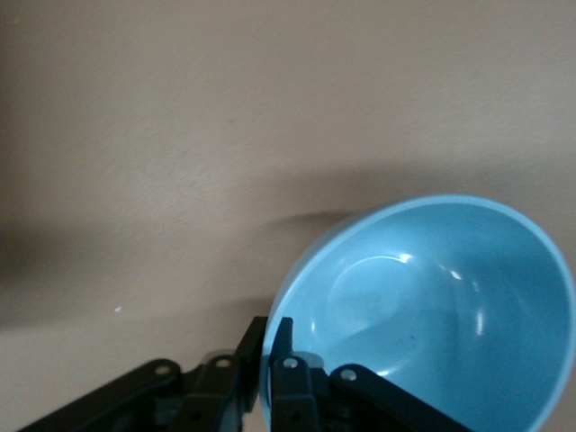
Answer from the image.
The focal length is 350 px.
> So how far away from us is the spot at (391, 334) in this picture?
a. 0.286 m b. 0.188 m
b.
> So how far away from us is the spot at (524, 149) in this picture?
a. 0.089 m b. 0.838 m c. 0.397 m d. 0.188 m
d.
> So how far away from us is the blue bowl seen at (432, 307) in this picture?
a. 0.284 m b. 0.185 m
b.
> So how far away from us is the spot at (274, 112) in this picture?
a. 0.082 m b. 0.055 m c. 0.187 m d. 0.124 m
c.
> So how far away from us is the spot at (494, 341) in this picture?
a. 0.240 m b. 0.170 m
b.
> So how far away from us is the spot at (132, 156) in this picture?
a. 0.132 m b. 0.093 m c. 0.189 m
c.
